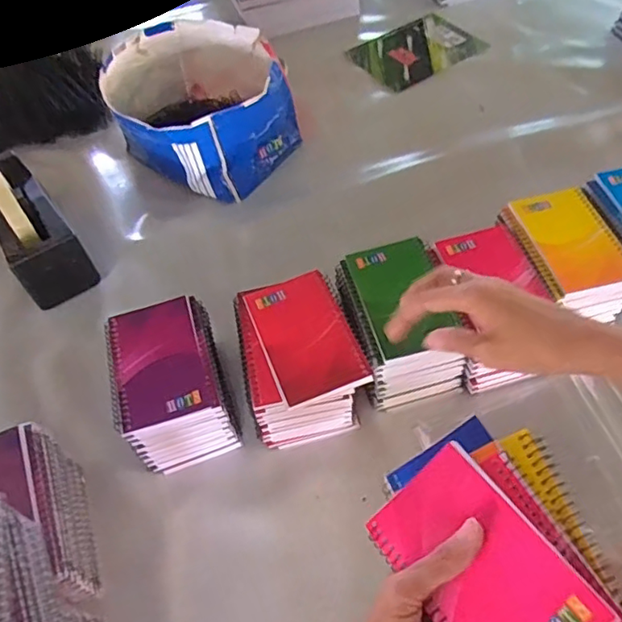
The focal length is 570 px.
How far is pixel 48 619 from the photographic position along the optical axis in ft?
1.237

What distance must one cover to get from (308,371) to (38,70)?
67.3cm

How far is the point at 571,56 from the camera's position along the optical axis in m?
0.898

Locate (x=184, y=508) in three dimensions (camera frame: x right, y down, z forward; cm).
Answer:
(-11.9, 18.6, 54.1)

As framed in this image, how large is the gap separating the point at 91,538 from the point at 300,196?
18.88 inches

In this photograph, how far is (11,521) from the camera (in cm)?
37.8

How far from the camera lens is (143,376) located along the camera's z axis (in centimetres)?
51.7

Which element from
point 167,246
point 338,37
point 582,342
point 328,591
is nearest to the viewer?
point 582,342

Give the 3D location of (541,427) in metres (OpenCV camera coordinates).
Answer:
(0.224, 0.113, 0.559)

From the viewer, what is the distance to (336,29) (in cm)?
92.6

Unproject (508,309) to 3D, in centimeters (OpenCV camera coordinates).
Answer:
(13.8, -0.1, 40.1)

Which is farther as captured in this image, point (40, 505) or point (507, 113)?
point (507, 113)

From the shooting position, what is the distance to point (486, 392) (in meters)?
0.578

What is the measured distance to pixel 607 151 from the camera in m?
0.732

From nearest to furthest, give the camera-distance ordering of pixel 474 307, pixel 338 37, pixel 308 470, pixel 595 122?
pixel 474 307, pixel 308 470, pixel 595 122, pixel 338 37

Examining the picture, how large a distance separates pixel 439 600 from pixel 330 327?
25.1 cm

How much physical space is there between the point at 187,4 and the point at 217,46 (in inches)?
13.48

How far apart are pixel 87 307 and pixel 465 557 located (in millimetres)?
507

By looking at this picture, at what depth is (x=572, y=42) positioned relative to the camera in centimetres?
91.3

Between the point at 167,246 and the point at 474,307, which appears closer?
the point at 474,307

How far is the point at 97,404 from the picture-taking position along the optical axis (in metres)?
0.598

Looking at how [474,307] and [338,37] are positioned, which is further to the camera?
[338,37]

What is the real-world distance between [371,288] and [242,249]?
21.5 centimetres
